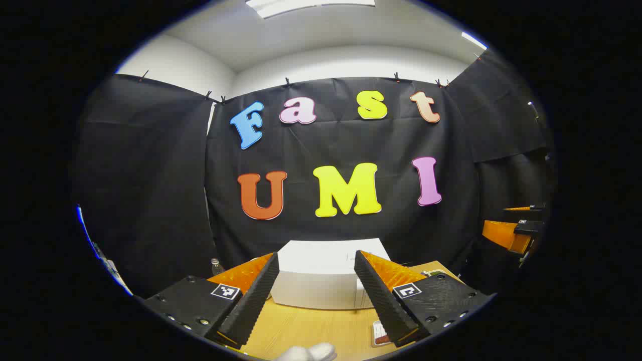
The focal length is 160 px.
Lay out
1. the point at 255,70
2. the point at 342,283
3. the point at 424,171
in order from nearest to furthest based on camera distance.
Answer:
the point at 342,283
the point at 424,171
the point at 255,70

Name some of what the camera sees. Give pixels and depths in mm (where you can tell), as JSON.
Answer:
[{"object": "card", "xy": [379, 333]}, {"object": "wooden table", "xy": [311, 328]}, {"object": "white microwave oven", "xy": [321, 278], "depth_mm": 358}]

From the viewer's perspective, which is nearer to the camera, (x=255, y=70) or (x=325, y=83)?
(x=325, y=83)

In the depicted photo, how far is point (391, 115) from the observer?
31.02 inches

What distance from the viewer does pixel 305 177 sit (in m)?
0.814

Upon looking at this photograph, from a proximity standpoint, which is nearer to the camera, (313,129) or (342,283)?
(342,283)

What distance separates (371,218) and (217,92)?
1813 millimetres

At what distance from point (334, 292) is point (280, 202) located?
1.847 ft

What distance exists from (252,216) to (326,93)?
0.918 metres

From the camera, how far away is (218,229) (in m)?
0.801

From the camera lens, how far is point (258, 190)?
811 millimetres

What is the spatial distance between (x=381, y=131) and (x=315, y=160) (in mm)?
407

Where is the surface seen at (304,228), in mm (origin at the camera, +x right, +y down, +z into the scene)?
(-77, 263, 782)

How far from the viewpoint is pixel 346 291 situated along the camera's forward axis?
34.7cm

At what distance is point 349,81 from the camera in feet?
2.696

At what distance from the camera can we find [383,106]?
79.2 cm

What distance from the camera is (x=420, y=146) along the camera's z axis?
73.9cm

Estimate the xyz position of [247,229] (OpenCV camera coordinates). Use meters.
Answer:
(-0.400, 0.293, 0.791)
